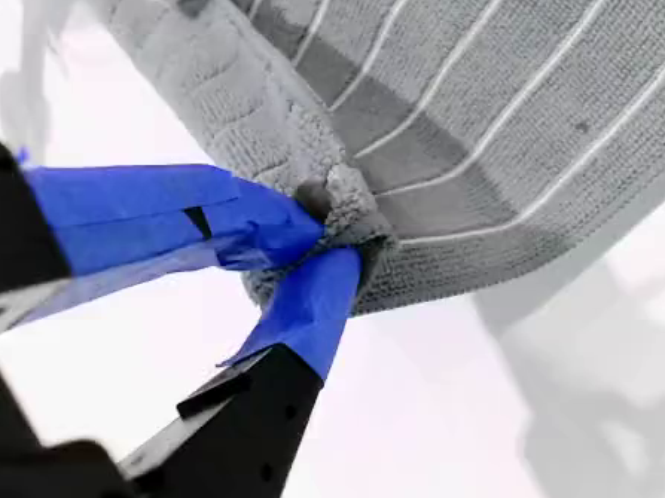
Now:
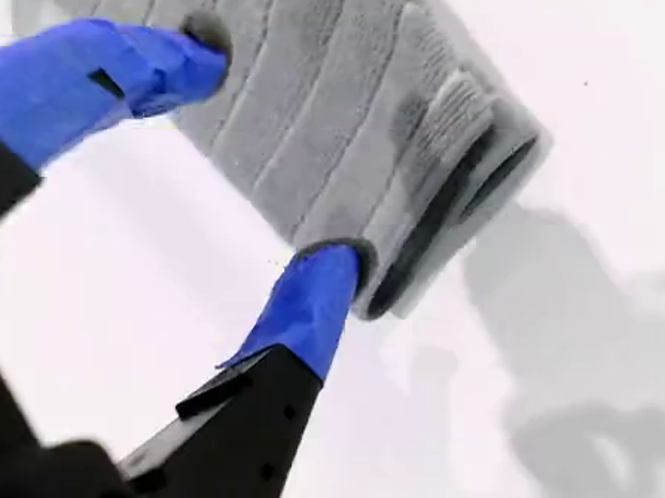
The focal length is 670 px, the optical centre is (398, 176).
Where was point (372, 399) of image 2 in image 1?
[559, 386]
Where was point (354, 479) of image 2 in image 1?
[528, 481]
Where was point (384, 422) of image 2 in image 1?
[574, 415]
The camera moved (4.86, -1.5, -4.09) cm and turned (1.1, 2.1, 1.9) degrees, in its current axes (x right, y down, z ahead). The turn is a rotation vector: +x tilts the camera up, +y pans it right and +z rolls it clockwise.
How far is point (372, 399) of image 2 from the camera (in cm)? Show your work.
Match in image 1: (559, 386)
Lens distortion: small
With the camera's turn undone = (559, 386) rotated by (-1.1, -2.1, -1.9) degrees = (541, 393)
Shift in x = 541 − 372 = 169 px
Pixels from centre = 541 − 398 = 143 px
Depth = (focal length × move right − pixels from centre × move ahead) / shift = (670 × 4.86 − 143 × (-4.09)) / 169 = (3256.2 − (-584.87)) / 169 = 3841.07 / 169 = 22.7 cm
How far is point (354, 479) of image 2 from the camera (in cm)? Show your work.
Match in image 1: (528, 481)
Lens distortion: small
With the camera's turn undone = (528, 481) rotated by (-1.1, -2.1, -1.9) degrees = (514, 490)
Shift in x = 514 − 354 = 160 px
Pixels from centre = 514 − 398 = 116 px
Depth = (focal length × move right − pixels from centre × move ahead) / shift = (670 × 4.86 − 116 × (-4.09)) / 160 = (3256.2 − (-474.44)) / 160 = 3730.64 / 160 = 23.3 cm
